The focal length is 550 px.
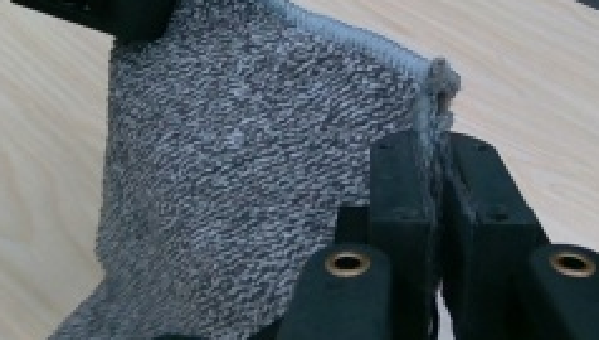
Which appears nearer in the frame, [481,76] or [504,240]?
[504,240]

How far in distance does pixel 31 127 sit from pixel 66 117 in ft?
0.062

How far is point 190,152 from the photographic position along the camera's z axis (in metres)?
0.143

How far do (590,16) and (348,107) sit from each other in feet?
1.117

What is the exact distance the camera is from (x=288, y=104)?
0.122 meters

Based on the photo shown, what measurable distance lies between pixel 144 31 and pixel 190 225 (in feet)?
0.209

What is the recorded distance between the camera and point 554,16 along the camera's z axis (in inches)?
14.48

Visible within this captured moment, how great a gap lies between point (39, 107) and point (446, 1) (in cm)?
27.7

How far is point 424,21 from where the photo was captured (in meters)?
0.374

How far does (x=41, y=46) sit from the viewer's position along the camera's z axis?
1.265ft

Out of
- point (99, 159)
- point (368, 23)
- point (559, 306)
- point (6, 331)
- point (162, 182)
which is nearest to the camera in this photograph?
point (559, 306)

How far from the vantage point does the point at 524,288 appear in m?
0.066

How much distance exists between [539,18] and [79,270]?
12.87 inches

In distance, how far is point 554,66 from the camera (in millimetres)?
335

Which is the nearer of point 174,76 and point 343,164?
point 343,164

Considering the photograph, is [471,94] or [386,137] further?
[471,94]

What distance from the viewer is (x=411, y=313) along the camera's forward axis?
7.9 centimetres

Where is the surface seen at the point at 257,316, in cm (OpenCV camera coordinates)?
(-0.7, 2.7, 10.5)

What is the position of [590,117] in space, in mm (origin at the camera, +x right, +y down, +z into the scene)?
(174, -31, 305)

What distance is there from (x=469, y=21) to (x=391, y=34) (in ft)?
0.192

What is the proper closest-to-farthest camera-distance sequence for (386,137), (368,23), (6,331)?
(386,137) → (6,331) → (368,23)

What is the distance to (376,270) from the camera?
68 mm

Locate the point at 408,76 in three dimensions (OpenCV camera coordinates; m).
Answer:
(0.020, -0.017, 0.099)
